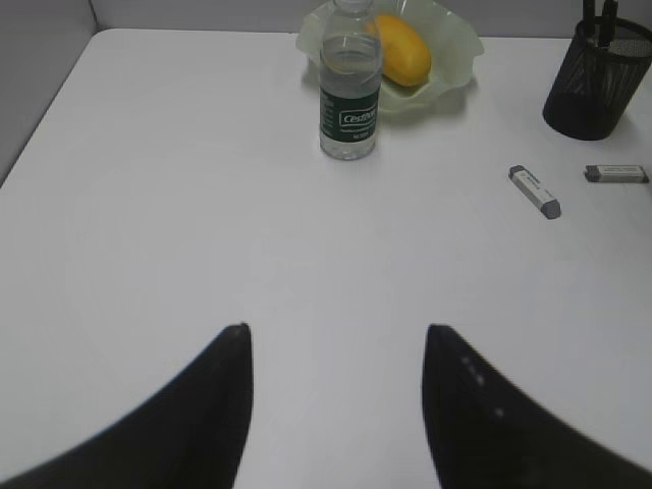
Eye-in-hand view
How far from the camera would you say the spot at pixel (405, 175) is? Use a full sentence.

The spot at pixel (405, 175) has a depth from the camera of 50.5 centimetres.

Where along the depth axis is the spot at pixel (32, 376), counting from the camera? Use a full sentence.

In this image, the depth of the spot at pixel (32, 376) is roughly 35.7 centimetres.

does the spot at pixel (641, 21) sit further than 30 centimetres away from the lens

Yes

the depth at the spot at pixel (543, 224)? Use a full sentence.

From where the picture was taken, the spot at pixel (543, 224) is about 46.7 centimetres away.

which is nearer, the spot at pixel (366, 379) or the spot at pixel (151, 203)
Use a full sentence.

Of the spot at pixel (366, 379) and the spot at pixel (151, 203), the shallower in depth is the spot at pixel (366, 379).

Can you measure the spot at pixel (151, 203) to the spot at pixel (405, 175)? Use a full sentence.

The spot at pixel (151, 203) and the spot at pixel (405, 175) are 24.9 centimetres apart.

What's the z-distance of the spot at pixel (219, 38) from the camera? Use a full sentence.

Measured from the camera, the spot at pixel (219, 38) is 67.4 centimetres away.

